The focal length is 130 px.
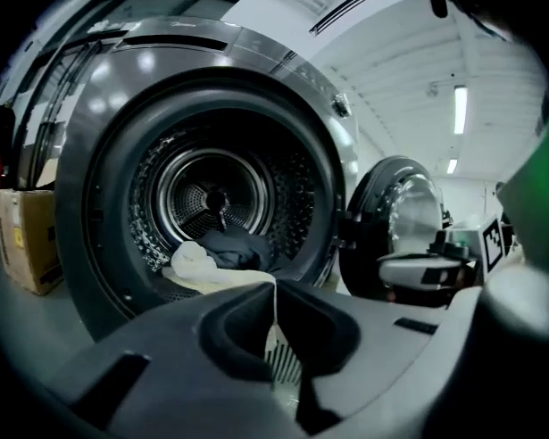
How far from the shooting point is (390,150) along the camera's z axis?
2775 mm

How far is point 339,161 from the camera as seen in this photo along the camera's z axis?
27.3cm

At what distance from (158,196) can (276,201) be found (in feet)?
1.770

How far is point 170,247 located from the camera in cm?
47.7

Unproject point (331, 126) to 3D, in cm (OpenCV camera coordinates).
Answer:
(12.0, -19.6, 23.6)

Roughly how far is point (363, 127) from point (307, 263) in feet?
10.435

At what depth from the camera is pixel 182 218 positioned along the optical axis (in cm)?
52.8

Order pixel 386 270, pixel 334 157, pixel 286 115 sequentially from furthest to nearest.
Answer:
pixel 334 157 → pixel 286 115 → pixel 386 270

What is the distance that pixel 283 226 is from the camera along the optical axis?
632 mm

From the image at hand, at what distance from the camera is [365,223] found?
0.273 metres

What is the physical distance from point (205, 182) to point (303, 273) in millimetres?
549

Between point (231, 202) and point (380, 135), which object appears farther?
point (380, 135)

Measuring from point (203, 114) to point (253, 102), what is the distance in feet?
0.250

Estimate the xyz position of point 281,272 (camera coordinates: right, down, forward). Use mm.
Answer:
(17, 128, 312)

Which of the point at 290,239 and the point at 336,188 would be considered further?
the point at 290,239

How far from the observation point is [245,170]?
0.632 meters

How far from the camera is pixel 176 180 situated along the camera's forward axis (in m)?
0.489

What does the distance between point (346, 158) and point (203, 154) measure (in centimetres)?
56.0

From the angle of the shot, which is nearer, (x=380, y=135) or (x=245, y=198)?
(x=245, y=198)

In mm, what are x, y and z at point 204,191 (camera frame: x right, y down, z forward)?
(-317, -127, 564)

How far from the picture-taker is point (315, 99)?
0.201 m

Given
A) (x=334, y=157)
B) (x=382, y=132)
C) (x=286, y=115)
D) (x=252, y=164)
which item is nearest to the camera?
(x=286, y=115)

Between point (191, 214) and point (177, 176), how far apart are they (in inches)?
7.08
